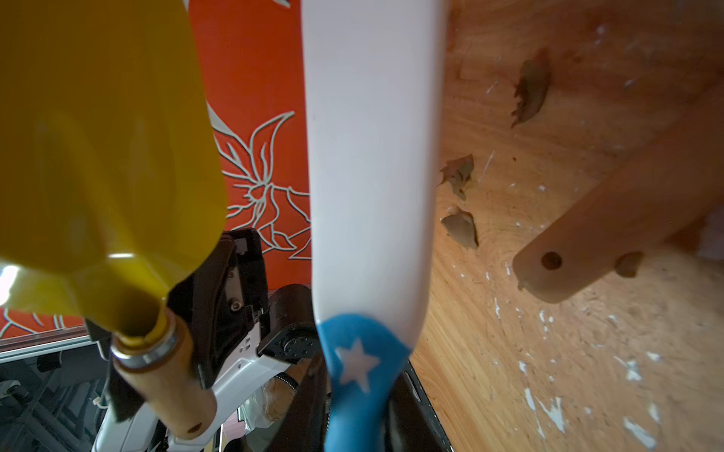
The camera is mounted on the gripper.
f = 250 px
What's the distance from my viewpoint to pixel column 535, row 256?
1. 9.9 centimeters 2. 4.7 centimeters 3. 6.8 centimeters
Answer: 1
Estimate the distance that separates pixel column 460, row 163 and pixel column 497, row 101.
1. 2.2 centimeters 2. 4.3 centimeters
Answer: 2
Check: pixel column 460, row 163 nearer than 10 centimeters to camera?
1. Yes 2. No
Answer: 2
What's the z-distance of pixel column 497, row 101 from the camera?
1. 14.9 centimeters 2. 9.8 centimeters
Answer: 1
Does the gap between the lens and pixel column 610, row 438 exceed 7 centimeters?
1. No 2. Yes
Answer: 2
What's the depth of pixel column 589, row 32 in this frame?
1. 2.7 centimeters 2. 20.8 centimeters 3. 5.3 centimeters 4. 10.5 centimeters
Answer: 4
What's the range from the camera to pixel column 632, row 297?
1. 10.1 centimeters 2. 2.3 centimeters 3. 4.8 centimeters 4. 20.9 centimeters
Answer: 1
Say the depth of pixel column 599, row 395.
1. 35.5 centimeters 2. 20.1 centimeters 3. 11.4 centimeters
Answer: 3
